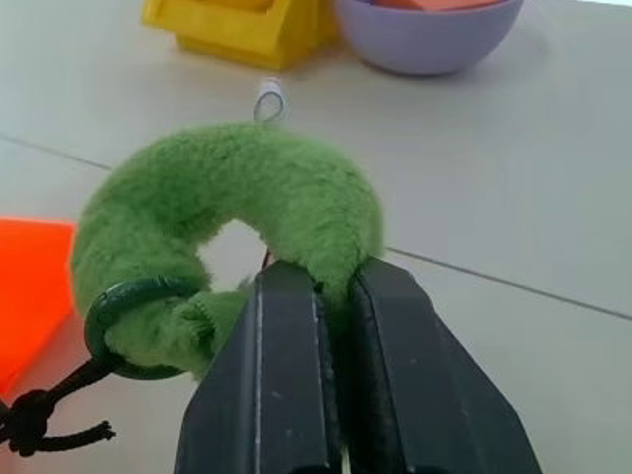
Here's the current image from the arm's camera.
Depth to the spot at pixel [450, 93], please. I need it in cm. 43.0
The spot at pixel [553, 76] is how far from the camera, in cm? 44.8
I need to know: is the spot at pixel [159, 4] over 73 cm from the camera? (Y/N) N.
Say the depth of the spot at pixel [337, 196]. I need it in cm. 10.2
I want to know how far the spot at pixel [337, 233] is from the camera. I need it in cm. 9.5
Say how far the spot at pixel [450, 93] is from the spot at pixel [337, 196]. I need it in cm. 35.1
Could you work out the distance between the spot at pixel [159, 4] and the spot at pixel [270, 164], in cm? 41.6
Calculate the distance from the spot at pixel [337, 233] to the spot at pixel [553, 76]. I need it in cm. 40.1
